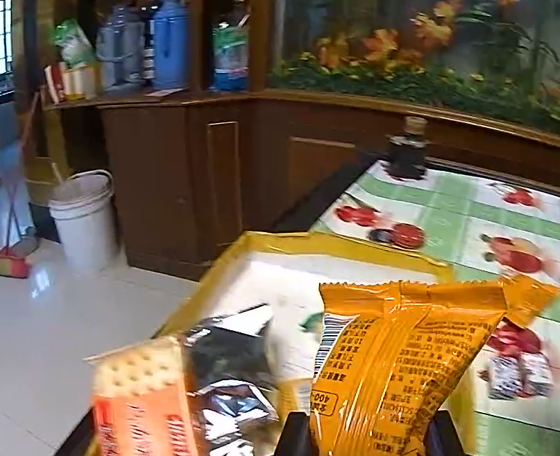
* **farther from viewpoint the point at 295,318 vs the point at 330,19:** the point at 330,19
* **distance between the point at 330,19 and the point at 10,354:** 5.4 feet
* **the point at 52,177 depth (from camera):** 6.3 feet
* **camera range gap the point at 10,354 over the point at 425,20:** 0.7 feet
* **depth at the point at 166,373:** 0.6 feet
